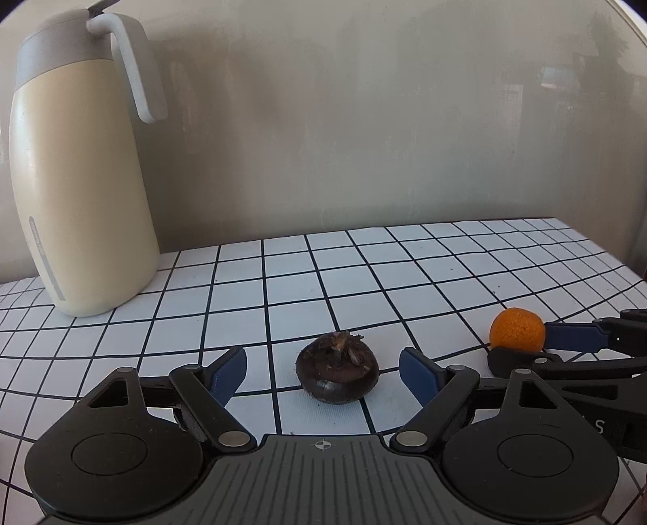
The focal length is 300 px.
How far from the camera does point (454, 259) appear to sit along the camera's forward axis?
285mm

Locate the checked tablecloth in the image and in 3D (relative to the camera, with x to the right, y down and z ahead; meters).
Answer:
(364, 291), at (0.034, 0.010, 0.246)

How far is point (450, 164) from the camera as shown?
0.35m

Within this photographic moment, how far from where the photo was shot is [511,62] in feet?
0.92

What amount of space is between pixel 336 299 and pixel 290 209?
15.9cm

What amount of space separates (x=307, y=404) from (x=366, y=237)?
0.697 feet

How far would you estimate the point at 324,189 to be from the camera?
0.35 metres

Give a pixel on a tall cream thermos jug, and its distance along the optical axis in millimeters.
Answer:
(81, 174), 166 millimeters

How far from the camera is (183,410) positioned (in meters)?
0.08

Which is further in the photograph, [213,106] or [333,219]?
[333,219]

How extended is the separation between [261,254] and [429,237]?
18.6cm

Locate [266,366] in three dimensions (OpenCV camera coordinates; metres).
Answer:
(-0.035, 0.055, 0.182)

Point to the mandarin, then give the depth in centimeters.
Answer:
(516, 329), 16.0 centimeters

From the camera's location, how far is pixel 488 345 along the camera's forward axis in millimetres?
187

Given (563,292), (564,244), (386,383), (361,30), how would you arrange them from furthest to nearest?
(564,244), (361,30), (563,292), (386,383)

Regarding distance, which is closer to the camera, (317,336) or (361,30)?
(317,336)

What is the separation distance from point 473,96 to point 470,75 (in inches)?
1.18

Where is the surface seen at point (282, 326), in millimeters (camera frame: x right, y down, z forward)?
(-29, 34, 213)

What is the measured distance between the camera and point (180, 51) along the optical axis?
0.23 meters

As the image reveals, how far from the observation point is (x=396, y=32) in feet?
0.84

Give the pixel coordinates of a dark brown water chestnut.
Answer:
(338, 374)
